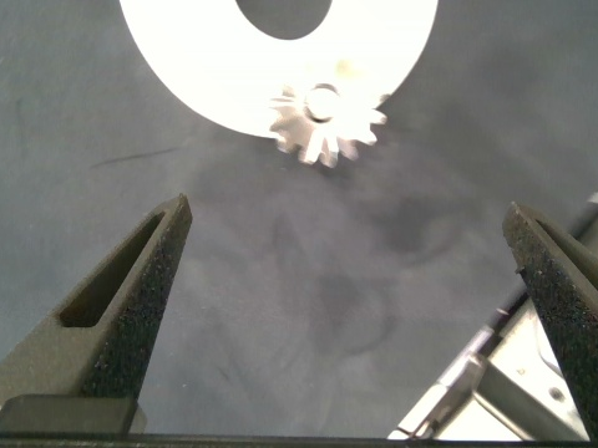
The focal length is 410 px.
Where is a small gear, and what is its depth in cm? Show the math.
Pixel: (327, 117)
Edges: (273, 125), (369, 125)
Size in the image = 369 - 273 = 96 px
Real size ~ 4.2 cm
Distance = focal length * real size / size in the image = 410 * 4.2 / 96 = 17.9 cm
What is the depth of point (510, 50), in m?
0.215
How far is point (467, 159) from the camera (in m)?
0.229
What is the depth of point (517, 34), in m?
0.213
